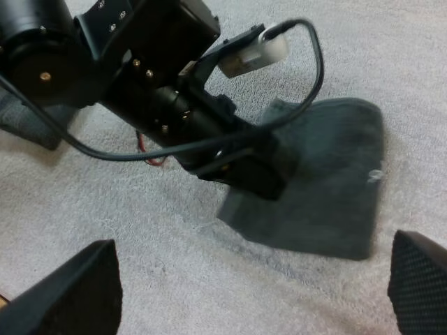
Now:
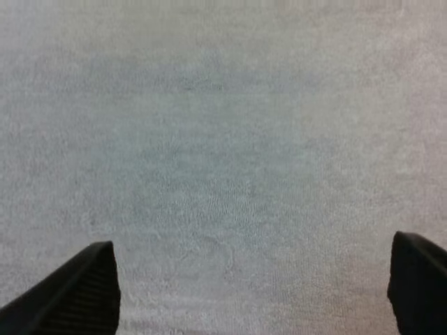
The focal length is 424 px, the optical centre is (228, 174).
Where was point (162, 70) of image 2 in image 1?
out of view
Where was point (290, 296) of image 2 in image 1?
out of view
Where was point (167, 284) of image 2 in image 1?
[412, 217]
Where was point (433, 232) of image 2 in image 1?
out of view
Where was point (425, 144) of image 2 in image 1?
out of view
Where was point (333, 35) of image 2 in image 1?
out of view
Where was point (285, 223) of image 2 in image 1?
out of view
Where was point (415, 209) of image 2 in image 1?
out of view
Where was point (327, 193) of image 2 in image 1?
out of view
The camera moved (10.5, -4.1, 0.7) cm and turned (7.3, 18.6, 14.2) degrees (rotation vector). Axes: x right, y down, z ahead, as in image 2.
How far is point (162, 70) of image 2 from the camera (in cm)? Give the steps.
In image 1: out of view, so can't triangulate
Depth by eye ≈ 51.8 cm
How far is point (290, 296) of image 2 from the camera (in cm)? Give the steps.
In image 1: out of view, so can't triangulate
Depth by eye ≈ 39.2 cm
